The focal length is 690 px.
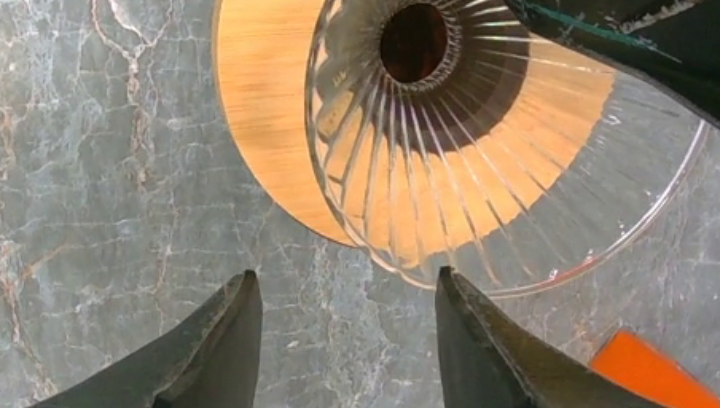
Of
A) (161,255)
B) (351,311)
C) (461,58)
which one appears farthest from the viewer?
(351,311)

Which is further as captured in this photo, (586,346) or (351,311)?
(586,346)

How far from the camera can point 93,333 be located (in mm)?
289

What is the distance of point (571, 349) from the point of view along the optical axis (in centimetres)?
39.0

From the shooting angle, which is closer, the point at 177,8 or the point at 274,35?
the point at 274,35

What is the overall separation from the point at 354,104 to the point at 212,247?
12.9cm

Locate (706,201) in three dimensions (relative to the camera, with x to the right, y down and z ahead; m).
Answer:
(0.191, -0.001, 0.381)

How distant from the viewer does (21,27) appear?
9.31 inches

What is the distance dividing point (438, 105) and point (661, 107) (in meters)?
0.063

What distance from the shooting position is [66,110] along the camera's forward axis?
0.826 feet

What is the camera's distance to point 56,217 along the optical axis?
0.265m

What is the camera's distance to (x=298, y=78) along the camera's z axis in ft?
0.578

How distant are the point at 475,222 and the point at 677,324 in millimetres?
269

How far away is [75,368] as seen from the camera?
0.958ft

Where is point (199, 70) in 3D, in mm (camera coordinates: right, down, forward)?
(-61, -51, 263)

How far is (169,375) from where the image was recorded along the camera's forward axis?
88 mm

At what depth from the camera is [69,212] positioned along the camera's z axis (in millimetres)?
266

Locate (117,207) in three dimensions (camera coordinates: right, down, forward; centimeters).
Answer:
(-9.6, 0.2, 27.2)

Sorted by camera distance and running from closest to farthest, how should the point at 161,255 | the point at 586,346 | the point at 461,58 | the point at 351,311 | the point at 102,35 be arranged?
the point at 461,58, the point at 102,35, the point at 161,255, the point at 351,311, the point at 586,346

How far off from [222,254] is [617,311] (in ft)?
0.753

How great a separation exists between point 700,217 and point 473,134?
0.241 meters

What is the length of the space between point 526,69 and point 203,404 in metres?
0.147

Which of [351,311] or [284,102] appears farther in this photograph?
[351,311]
